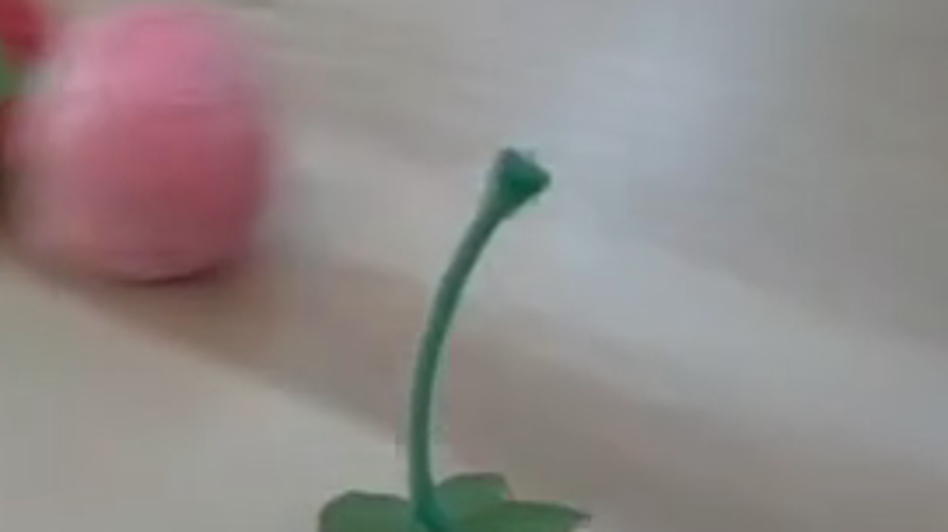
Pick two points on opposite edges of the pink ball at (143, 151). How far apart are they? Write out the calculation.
Physical size ≈ 3.2 cm
Opposite edges: (143, 8), (143, 278)
Apparent size = 278 - 8 = 270 px
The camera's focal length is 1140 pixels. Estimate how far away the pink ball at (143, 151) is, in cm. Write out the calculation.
Depth = focal length × physical size / apparent size = 1140 × 3.2 / 270 = 13.5 cm
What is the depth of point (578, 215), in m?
0.162
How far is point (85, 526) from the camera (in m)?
0.124
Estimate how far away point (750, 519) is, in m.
0.129
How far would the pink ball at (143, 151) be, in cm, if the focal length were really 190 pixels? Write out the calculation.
Depth = focal length × physical size / apparent size = 190 × 3.2 / 270 = 2.3 cm
